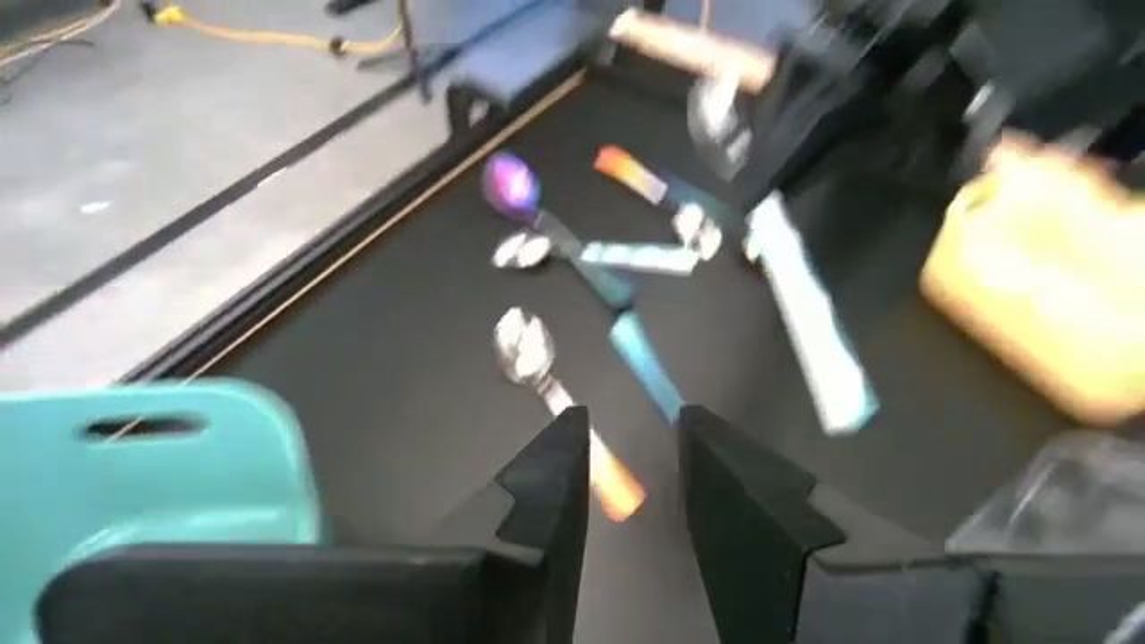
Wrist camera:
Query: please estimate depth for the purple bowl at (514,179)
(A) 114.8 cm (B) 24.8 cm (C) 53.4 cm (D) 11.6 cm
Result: C
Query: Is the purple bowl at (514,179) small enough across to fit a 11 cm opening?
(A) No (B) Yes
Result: B
